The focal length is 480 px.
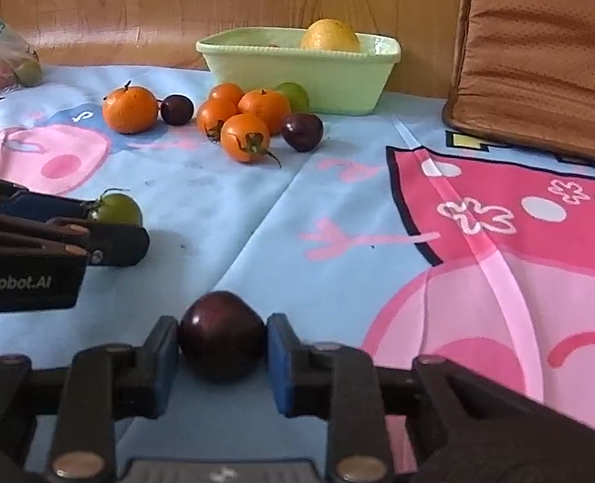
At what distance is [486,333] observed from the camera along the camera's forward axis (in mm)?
169

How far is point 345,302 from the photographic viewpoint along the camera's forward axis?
0.18 metres

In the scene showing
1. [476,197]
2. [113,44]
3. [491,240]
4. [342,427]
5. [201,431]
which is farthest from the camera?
[113,44]

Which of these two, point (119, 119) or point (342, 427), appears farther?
point (119, 119)

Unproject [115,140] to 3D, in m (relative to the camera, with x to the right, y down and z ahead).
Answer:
(-0.129, -0.073, 0.321)

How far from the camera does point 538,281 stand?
0.634ft

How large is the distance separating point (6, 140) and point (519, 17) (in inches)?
18.79

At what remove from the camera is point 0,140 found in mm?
308

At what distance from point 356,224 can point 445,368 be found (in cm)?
14.3

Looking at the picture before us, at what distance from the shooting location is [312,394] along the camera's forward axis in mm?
97

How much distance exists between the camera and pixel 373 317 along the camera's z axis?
0.18 metres

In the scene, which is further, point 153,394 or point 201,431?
point 201,431

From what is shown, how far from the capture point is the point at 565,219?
0.24 m

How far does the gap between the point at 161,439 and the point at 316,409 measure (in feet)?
0.19

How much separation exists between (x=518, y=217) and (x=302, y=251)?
120mm

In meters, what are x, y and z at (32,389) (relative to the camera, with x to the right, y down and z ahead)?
(-0.050, 0.029, 0.079)

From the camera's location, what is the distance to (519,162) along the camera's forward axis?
0.30m

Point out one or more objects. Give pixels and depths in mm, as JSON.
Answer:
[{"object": "dark purple plum", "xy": [223, 337], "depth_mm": 134}, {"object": "green tomato", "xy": [119, 208], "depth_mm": 201}]
